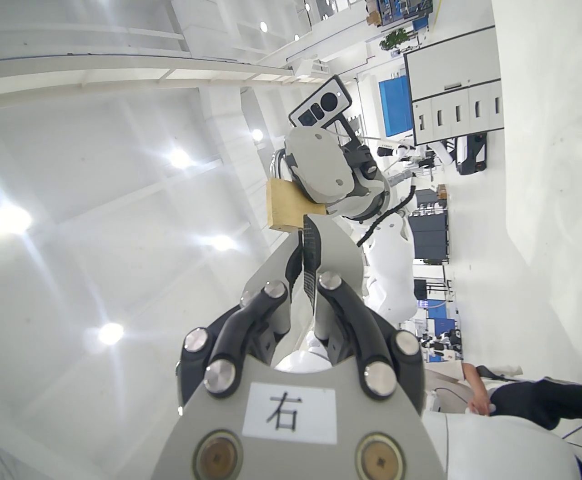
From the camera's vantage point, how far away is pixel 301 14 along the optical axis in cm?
614.4

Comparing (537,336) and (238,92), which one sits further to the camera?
(238,92)

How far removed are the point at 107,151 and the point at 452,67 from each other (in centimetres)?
451.8

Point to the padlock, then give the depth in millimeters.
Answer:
[283, 204], 138 millimeters

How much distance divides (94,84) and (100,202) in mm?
1824

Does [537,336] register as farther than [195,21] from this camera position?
No

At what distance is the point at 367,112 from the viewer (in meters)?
6.679

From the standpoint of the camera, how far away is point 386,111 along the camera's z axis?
1.935 meters

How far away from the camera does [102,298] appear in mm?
3102

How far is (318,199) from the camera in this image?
0.145 metres

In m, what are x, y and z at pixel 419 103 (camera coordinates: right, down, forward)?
(0.904, -0.950, 1.624)

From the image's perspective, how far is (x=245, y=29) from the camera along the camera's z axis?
4.918 m

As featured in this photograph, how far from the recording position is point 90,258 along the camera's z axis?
3.002m

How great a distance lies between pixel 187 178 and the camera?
4.278 meters

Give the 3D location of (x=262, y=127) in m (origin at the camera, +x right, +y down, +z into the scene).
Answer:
(-0.969, -2.633, 5.566)

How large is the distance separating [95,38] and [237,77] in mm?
2595

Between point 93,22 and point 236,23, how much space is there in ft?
9.715
